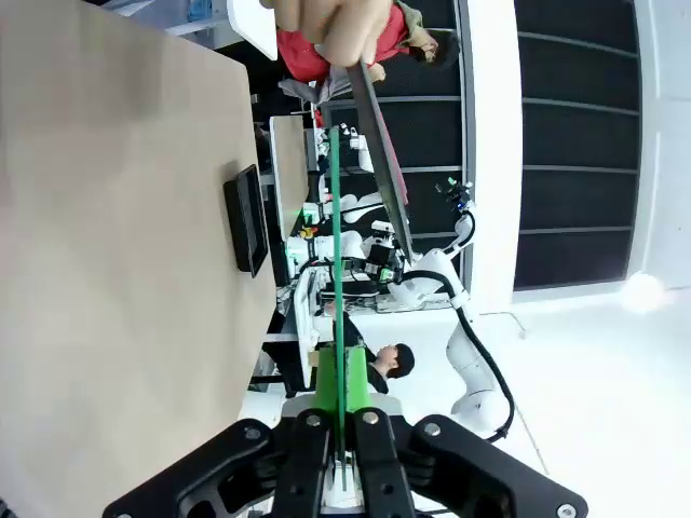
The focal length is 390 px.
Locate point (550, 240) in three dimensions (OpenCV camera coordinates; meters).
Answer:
(2.847, -0.344, 4.901)

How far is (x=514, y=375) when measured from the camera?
385.3 cm

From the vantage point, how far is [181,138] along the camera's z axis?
455mm

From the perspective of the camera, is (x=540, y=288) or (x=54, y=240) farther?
(x=540, y=288)

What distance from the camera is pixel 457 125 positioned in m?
4.373

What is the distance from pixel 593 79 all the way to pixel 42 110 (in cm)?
561.0

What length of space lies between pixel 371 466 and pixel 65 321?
253mm

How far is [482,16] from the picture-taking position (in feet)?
11.775

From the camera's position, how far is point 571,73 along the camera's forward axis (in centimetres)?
395.5

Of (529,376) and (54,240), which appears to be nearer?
(54,240)

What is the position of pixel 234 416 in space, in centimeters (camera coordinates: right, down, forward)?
(-17.8, 24.5, 58.6)

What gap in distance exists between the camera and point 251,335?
2.380 feet

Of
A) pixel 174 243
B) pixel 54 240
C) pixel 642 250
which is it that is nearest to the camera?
pixel 54 240

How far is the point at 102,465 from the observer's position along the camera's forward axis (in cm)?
24.0

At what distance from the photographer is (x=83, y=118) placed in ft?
0.830

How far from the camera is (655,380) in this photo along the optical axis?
3284mm

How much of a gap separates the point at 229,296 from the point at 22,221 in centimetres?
44.1

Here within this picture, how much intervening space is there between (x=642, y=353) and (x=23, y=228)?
5352mm

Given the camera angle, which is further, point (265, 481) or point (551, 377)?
point (551, 377)

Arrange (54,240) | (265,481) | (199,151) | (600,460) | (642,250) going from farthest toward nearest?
(642,250)
(600,460)
(199,151)
(54,240)
(265,481)

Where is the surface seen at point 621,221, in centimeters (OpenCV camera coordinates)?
(410.1, -64.0, 475.2)

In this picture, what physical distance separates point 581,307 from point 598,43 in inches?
143.41

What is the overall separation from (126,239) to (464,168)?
4695 mm
